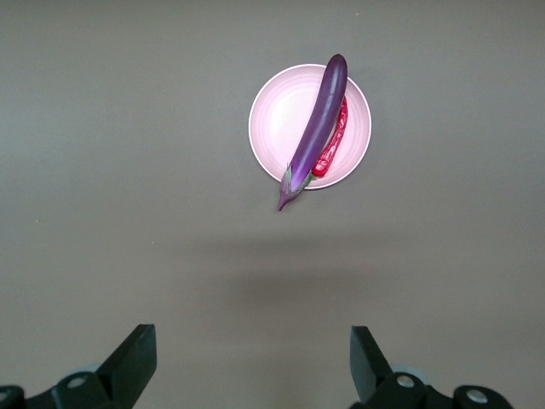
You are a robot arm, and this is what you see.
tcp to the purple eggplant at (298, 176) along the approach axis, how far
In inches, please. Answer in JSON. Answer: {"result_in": 13.7}
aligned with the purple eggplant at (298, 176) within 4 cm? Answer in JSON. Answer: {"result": false}
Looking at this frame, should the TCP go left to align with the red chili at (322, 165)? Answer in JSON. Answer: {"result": false}
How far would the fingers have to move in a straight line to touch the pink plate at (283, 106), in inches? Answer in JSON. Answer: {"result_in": 17.5}
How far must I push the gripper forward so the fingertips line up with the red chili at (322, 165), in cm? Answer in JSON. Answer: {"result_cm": 37.8}
